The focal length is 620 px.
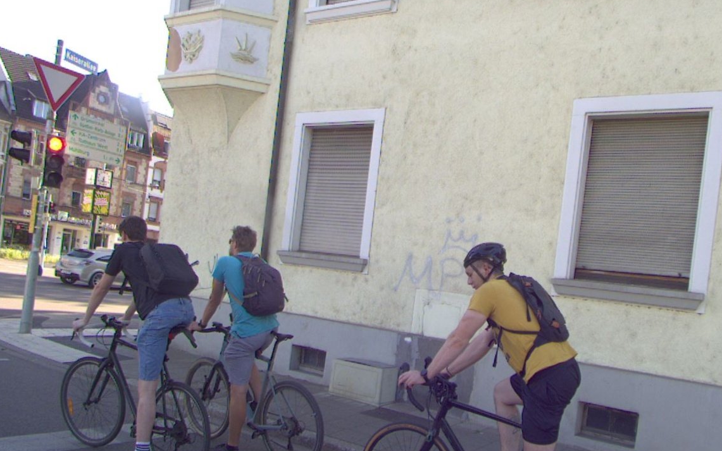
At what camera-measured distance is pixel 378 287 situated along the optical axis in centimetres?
801

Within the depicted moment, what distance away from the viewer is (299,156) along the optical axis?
9.10 metres

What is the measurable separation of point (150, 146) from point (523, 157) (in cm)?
6713

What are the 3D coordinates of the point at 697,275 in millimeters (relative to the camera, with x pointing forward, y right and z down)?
(5887, 3291, 464)

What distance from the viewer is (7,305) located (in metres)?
14.7

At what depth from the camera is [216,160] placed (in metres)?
10.1

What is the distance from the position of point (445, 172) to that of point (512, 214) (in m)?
1.03

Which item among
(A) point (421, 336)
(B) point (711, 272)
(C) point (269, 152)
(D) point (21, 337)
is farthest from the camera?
(D) point (21, 337)

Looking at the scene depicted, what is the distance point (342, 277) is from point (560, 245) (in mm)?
2966

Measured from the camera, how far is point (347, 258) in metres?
8.40

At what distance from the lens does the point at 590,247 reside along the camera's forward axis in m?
6.70

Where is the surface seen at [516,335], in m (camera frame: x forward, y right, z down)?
(3.53, 0.90, 0.61)

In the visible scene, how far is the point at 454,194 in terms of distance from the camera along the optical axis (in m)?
7.55

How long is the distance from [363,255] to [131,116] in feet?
223

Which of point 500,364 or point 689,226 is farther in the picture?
point 689,226

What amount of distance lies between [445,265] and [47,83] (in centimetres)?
726

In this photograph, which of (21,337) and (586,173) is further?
(21,337)

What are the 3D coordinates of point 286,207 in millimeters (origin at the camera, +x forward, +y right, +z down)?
(9105, -1056, -243)

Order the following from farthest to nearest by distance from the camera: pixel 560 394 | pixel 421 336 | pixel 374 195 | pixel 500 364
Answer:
pixel 374 195 → pixel 421 336 → pixel 500 364 → pixel 560 394

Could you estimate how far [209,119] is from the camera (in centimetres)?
1009

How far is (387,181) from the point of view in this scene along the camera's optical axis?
8134mm

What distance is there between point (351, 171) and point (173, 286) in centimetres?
463

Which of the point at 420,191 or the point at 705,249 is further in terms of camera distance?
the point at 420,191
